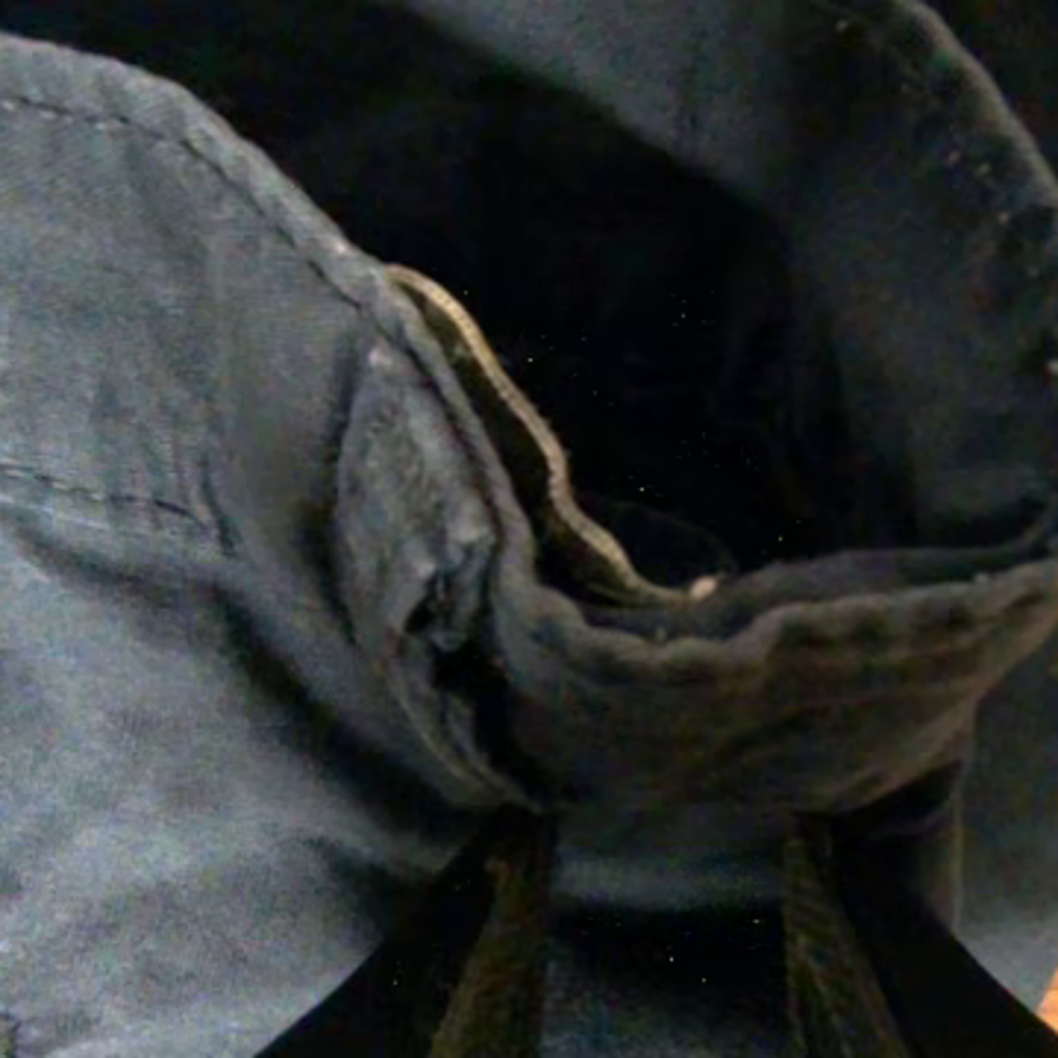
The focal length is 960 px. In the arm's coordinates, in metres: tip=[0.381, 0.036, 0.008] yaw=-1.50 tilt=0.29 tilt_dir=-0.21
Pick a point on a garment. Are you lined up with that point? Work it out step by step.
Garment: at (168, 636)
Where the gripper would land: (650, 832)
Offset right in the picture ≈ -0.057 m
Offset up in the picture ≈ 0.019 m
Picture right, in the arm's axes = (cos(yaw), sin(yaw)) = (cos(-1.50), sin(-1.50)) = (0.071, -0.997)
Picture up, in the arm's axes = (-sin(yaw), cos(yaw)) = (0.997, 0.071)
Move = offset right × picture right + offset up × picture up = -0.057 × (0.071, -0.997) + 0.019 × (0.997, 0.071) = (0.015, 0.058) m
New position = tip + move = (0.381, 0.036) + (0.015, 0.058) = (0.396, 0.094) m
Distance to move = √(0.015² + 0.058²) = 0.060 m
Lined up (within 0.02 m)? 0.060 ≥ 0.02, so no
